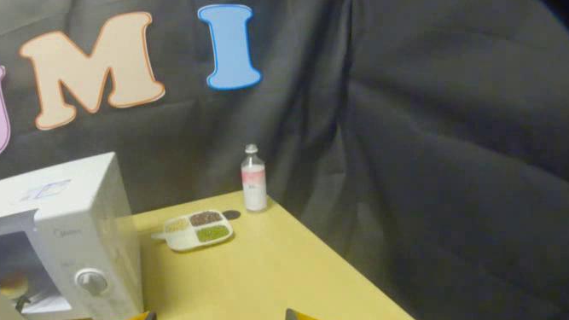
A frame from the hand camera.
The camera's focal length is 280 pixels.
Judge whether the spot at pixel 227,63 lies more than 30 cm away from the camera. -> Yep
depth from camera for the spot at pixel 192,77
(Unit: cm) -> 68.9
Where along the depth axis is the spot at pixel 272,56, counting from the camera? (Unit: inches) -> 31.0
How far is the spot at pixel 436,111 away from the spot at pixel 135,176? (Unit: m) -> 0.880
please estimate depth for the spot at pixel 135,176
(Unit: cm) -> 67.0
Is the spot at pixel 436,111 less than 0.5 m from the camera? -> Nope
